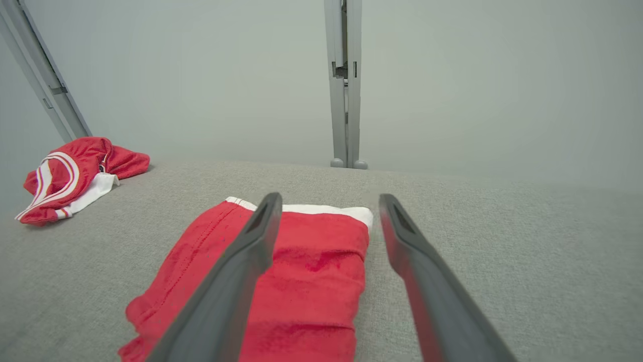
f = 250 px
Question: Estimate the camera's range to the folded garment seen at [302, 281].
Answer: Around 185 millimetres

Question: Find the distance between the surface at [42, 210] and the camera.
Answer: Around 340 millimetres

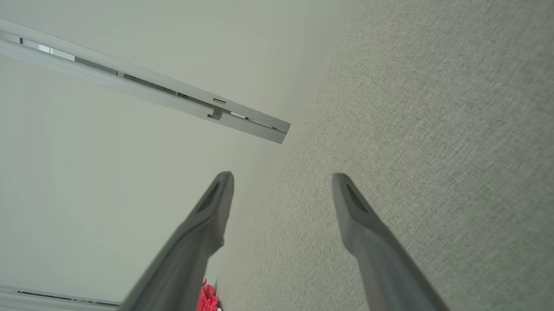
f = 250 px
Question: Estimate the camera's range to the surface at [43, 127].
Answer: Around 666 millimetres

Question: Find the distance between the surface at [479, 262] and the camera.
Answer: Around 124 millimetres

